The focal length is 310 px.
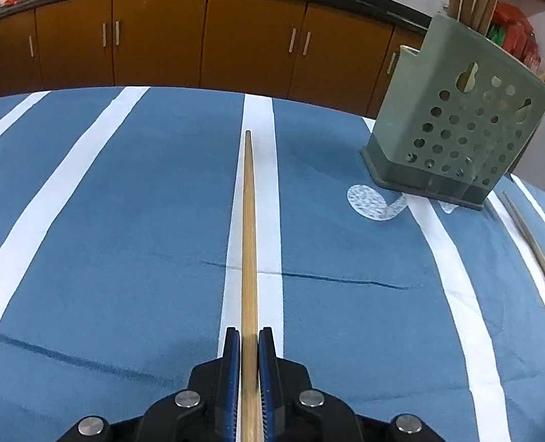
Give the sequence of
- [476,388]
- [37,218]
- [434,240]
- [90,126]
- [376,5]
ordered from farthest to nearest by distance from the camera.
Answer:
[376,5] > [90,126] > [434,240] > [37,218] > [476,388]

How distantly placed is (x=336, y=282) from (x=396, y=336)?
0.141 ft

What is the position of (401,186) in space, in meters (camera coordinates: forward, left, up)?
(0.242, -0.105, 0.030)

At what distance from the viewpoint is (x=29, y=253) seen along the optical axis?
132 millimetres

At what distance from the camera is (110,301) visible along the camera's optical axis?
126 mm

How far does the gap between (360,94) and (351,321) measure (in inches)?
54.37

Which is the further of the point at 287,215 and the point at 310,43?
the point at 310,43

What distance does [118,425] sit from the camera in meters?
0.059

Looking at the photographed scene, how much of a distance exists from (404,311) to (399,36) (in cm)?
137.8

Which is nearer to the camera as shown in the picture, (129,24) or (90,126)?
(90,126)

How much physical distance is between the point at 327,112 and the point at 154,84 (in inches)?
45.04

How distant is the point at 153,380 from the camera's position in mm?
106

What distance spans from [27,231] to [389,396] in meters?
0.213

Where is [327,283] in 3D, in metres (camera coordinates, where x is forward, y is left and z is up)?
(0.159, -0.029, -0.032)

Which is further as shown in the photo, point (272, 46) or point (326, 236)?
point (272, 46)

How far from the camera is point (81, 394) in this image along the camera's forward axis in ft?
0.303

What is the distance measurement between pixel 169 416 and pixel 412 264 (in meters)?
0.167

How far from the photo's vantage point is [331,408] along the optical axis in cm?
6.7

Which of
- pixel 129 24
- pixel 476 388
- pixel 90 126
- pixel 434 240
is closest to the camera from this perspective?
pixel 476 388

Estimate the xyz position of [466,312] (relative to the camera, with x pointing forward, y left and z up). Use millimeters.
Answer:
(163, -123, -53)

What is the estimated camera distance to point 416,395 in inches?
4.75

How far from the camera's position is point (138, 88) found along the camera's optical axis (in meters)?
0.300

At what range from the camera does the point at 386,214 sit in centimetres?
21.4
